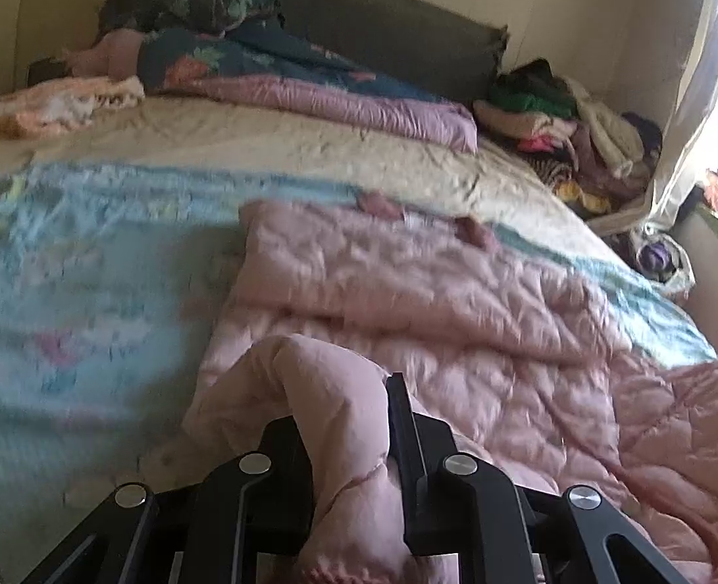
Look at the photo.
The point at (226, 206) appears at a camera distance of 54.0cm.
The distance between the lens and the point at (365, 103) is 124.5cm.
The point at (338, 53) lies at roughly 174.0cm from the camera.
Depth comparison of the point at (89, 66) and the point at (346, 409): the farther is the point at (89, 66).
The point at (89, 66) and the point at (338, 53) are 115.8cm apart.
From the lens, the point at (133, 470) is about 21.0cm away.
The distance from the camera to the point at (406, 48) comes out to 179.1cm.
